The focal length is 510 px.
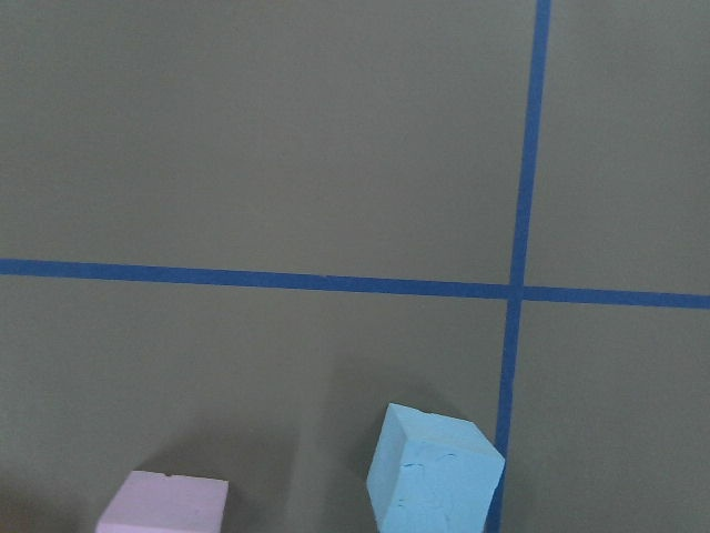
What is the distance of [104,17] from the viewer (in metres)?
0.315

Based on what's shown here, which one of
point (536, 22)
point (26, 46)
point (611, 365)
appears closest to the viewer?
point (26, 46)

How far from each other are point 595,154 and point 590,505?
0.251 m

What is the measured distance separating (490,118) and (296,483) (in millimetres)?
279

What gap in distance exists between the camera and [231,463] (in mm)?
345

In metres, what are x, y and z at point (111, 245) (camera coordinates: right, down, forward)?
(-0.154, -0.014, 0.326)

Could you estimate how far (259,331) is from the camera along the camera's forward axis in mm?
340

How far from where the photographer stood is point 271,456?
347 millimetres

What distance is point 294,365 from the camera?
0.344 metres

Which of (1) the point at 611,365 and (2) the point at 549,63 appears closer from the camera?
(2) the point at 549,63

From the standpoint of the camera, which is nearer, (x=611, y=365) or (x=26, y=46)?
(x=26, y=46)

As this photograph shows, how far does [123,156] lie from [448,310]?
0.233 meters

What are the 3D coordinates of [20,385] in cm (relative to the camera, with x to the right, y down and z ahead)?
(-21.4, 7.5, 32.8)

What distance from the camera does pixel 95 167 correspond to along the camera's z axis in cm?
32.2

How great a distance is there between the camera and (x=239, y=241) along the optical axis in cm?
33.4

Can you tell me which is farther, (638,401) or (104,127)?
(638,401)

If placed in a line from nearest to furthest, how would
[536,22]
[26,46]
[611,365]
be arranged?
[26,46], [536,22], [611,365]

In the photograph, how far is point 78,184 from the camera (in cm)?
32.1

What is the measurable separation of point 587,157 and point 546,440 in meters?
0.200

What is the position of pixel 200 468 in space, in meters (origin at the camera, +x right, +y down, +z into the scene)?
(-0.103, 0.133, 0.343)

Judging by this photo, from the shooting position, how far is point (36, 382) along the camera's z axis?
1.079 feet
